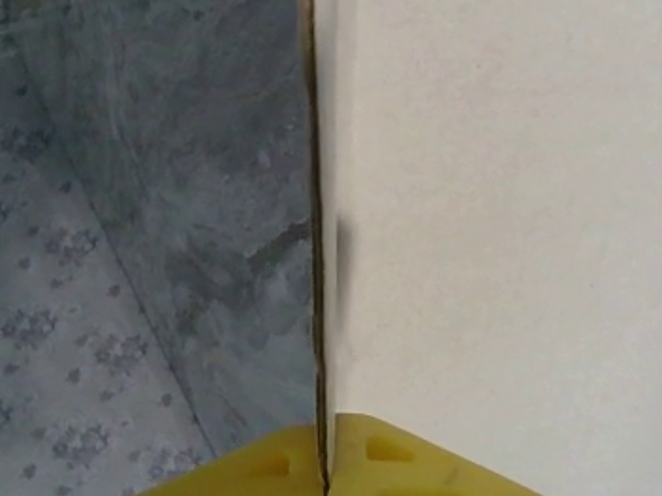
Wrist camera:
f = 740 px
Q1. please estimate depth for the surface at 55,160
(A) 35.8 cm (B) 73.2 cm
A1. B

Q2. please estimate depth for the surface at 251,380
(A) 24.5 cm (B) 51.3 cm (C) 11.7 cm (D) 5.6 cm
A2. B

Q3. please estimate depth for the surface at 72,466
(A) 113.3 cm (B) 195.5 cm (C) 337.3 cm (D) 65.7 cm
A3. D

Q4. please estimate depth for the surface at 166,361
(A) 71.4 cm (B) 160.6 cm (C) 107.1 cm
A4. A

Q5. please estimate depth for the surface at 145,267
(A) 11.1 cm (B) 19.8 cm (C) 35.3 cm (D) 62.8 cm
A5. D

